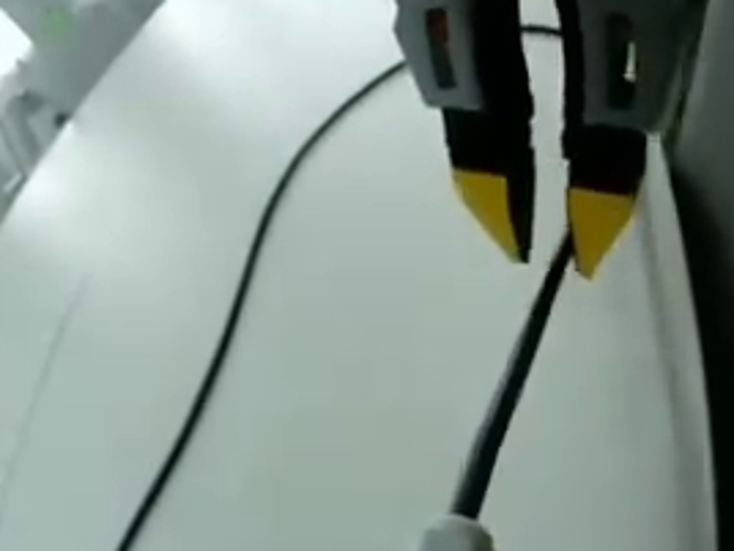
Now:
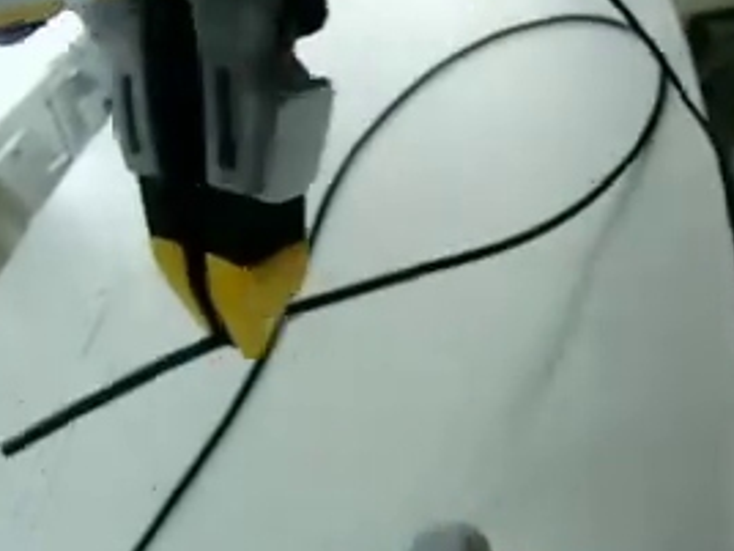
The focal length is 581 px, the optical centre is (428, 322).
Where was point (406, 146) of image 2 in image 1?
[349, 147]
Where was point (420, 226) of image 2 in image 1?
[365, 228]
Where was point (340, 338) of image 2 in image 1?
[292, 347]
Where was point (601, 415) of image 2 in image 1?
[553, 411]
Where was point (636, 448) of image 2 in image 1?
[591, 442]
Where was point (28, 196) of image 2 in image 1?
out of view
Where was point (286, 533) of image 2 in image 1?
[250, 547]
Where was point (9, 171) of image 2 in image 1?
out of view
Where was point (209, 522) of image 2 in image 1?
[176, 540]
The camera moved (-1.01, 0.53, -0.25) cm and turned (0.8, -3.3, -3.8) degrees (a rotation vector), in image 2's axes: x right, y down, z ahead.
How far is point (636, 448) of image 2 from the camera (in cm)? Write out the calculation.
Match in image 1: (591, 442)
Lens distortion: too large to triangulate
Estimated depth ≈ 22.7 cm
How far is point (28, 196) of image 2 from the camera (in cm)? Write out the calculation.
Match in image 1: out of view, so can't triangulate
Estimated depth ≈ 242.8 cm
